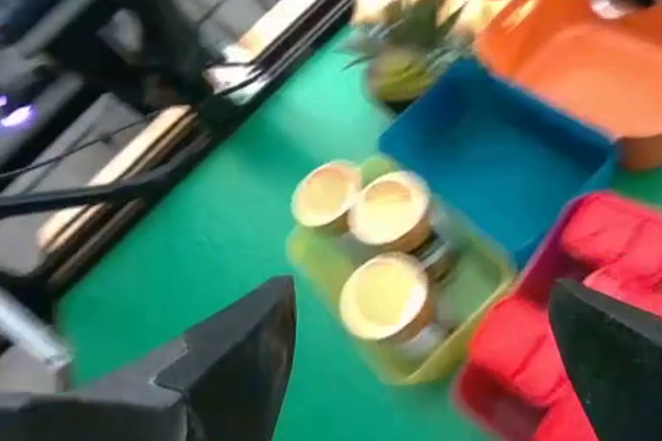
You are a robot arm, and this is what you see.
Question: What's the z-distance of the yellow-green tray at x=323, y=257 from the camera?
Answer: Depth: 0.463 meters.

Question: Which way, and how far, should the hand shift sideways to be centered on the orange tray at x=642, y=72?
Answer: Around 0.236 meters to the right.

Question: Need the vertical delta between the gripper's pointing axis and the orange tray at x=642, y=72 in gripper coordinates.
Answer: Jog 0.031 meters up.

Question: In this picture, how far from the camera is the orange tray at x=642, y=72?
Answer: Approximately 0.441 meters.

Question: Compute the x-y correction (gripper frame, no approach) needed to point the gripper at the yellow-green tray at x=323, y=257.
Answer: It's 0.070 meters to the left and 0.144 meters down.

